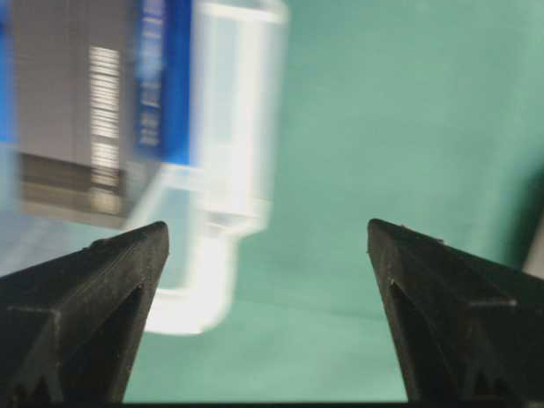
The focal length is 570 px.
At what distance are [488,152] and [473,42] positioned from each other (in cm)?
7.0

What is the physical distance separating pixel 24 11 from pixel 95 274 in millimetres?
174

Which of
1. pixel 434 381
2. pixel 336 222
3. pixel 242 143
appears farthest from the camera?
pixel 336 222

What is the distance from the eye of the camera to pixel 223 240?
0.221m

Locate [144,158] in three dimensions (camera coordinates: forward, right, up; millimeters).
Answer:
(276, -62, 22)

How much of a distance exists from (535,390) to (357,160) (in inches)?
11.78

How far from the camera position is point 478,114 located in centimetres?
35.6

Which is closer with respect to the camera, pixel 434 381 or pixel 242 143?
pixel 434 381

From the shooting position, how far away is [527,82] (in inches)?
13.66

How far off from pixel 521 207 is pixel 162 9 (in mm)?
263

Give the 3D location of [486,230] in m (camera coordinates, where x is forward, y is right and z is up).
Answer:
(0.388, 0.145, -0.018)

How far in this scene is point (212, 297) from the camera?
23.2 centimetres

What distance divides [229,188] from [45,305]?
125 millimetres

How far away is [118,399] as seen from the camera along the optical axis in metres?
0.126

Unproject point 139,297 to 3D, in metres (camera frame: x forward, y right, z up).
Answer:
(0.137, -0.032, -0.022)

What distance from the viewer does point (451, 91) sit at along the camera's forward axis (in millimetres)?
351

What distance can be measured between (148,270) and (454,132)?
0.887 feet

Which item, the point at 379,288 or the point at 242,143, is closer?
the point at 379,288

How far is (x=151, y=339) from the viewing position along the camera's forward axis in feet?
1.434

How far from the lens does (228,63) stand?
0.652 feet

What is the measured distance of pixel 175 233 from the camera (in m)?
0.296

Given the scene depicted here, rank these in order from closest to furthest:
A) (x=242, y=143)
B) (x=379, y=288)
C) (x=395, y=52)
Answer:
(x=379, y=288), (x=242, y=143), (x=395, y=52)

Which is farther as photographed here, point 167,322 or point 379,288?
point 167,322
